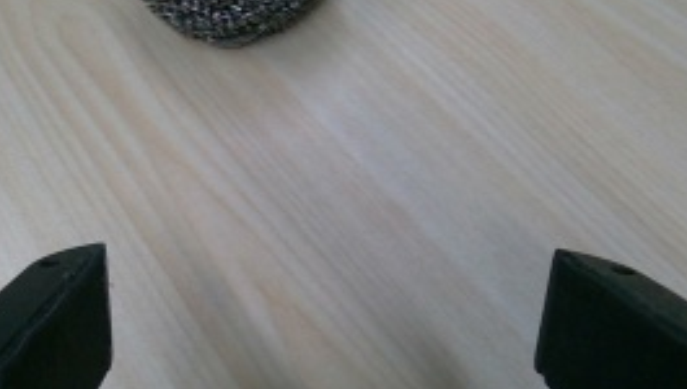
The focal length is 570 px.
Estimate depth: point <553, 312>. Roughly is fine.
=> Depth: 4 inches.
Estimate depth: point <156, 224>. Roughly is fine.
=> Depth: 5 inches.
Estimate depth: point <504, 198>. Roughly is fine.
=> Depth: 6 inches.
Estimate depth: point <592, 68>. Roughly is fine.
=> Depth: 6 inches.
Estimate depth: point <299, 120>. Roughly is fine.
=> Depth: 6 inches.
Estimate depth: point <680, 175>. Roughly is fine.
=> Depth: 6 inches.
